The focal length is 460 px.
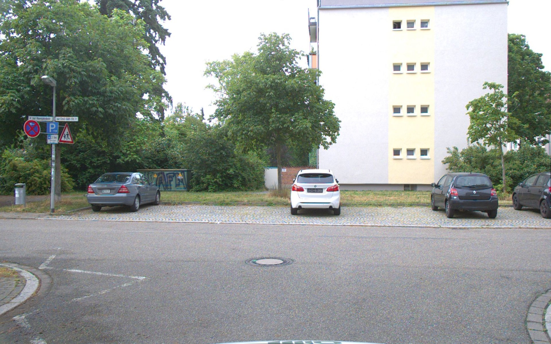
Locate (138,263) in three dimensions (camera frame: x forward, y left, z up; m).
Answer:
(7.19, 2.20, -1.40)

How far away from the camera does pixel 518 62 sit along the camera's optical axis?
37152 millimetres

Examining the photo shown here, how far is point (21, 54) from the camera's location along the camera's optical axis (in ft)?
55.3

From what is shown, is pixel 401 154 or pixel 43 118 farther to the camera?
pixel 401 154

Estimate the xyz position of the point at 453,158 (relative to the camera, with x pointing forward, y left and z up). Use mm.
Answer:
(28937, -10822, 637)

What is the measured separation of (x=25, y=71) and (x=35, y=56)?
0.98m

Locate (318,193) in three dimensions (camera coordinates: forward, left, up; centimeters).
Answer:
(1612, -133, -80)

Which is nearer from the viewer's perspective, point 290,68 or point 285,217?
point 285,217

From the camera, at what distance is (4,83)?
16.2 m

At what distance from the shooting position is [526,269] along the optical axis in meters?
6.96

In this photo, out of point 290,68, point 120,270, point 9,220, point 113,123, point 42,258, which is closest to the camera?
point 120,270

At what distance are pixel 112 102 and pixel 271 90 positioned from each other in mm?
6623

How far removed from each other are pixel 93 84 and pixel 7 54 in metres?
3.93

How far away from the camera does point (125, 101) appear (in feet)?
59.7

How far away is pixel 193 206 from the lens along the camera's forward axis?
63.4 feet

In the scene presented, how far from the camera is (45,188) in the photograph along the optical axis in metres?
25.7

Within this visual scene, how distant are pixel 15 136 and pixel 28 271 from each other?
14.6 m

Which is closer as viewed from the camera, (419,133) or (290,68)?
(290,68)

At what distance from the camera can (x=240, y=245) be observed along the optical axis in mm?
8937

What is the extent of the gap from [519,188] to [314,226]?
9578 mm

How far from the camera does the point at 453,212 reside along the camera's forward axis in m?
15.8

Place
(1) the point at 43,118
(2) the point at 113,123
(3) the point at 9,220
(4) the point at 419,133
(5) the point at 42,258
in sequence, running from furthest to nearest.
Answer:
(4) the point at 419,133 > (2) the point at 113,123 > (1) the point at 43,118 > (3) the point at 9,220 > (5) the point at 42,258

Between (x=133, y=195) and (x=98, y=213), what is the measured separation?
4.48ft
